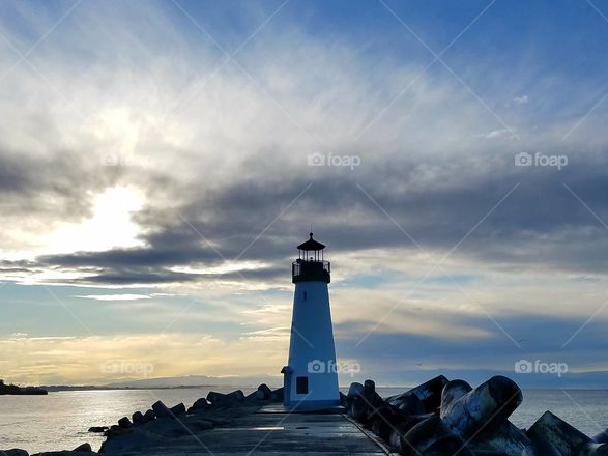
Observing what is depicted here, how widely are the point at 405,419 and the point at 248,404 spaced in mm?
21495

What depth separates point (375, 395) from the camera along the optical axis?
21137 millimetres

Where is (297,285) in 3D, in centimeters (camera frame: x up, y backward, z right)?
(-204, -2647, -21)

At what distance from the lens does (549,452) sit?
10.1 m

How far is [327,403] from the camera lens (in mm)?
26346

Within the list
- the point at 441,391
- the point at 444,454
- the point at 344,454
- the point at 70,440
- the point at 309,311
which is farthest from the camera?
the point at 70,440

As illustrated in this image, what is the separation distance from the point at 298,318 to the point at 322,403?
304 centimetres

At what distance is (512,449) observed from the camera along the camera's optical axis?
501 inches

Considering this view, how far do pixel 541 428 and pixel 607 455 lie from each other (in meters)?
1.38

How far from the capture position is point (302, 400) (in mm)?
25982

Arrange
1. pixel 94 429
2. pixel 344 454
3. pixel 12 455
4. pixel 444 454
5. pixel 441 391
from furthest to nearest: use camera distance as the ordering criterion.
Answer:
1. pixel 94 429
2. pixel 441 391
3. pixel 12 455
4. pixel 344 454
5. pixel 444 454

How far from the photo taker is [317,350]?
1021 inches

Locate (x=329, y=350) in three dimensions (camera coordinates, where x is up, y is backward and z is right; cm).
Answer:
(-429, -2620, 90)

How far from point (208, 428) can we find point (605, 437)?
8883 millimetres

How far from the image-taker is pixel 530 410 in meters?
68.3

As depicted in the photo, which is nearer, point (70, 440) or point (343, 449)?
point (343, 449)

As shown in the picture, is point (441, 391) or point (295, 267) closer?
point (441, 391)

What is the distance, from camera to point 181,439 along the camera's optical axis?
1416 centimetres

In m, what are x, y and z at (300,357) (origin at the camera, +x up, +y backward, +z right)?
(-4.46, -25.96, -0.10)

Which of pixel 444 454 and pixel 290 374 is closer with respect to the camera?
pixel 444 454

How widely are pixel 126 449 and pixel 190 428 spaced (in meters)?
3.91

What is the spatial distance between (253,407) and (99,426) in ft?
84.3

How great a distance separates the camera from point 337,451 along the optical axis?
1146cm
